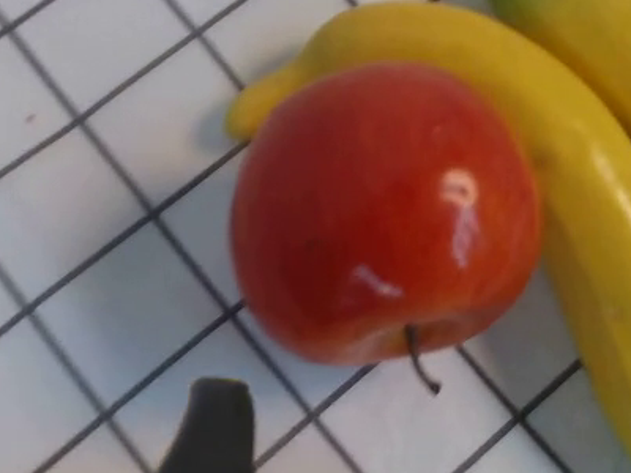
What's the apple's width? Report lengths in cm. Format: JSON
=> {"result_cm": 7.6}
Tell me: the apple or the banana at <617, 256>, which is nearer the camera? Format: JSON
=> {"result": "apple"}
